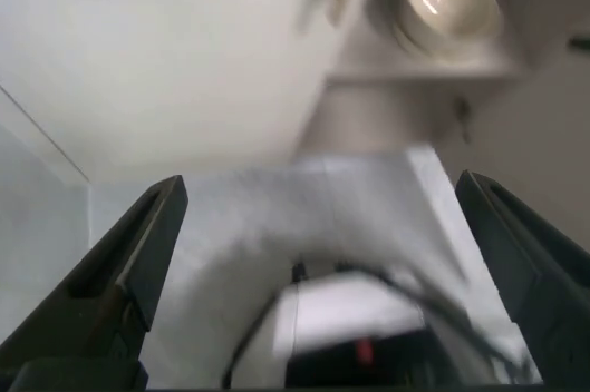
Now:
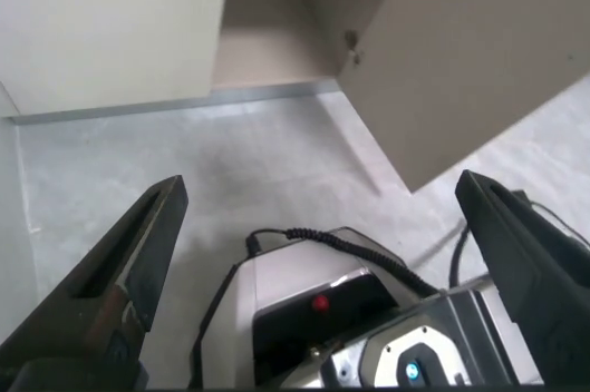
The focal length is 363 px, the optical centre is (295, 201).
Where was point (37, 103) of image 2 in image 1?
[108, 173]
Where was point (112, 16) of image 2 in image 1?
[191, 108]
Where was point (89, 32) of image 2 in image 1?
[166, 122]
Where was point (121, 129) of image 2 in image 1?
[190, 188]
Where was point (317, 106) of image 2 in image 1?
[405, 167]
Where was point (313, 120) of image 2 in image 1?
[400, 185]
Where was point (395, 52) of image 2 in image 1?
[521, 145]
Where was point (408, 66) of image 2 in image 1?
[538, 166]
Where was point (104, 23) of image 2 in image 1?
[182, 114]
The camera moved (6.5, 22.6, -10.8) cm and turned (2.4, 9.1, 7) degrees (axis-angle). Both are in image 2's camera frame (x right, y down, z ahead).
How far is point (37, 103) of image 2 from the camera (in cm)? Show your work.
In image 1: (108, 173)
Lens distortion: small
Corrected for the turn = (108, 173) rotated by (-2.4, -9.1, -7) degrees = (27, 215)
Parallax in y = 215 - 103 = 112 px
Pixels from centre = 215 - 201 = 14 px
Depth = (focal length * move down - pixels from centre * move ahead) / parallax = (363 * 22.6 - 14 * (-10.8)) / 112 = (8203.8 - (-151.2)) / 112 = 8355 / 112 = 74.6 cm
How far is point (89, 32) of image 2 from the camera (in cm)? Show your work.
In image 1: (166, 122)
Lens distortion: small
Corrected for the turn = (166, 122) rotated by (-2.4, -9.1, -7) degrees = (89, 153)
Parallax in y = 153 - 32 = 121 px
Pixels from centre = 153 - 201 = -48 px
Depth = (focal length * move down - pixels from centre * move ahead) / parallax = (363 * 22.6 - (-48) * (-10.8)) / 121 = (8203.8 - 518.4) / 121 = 7685.4 / 121 = 63.5 cm
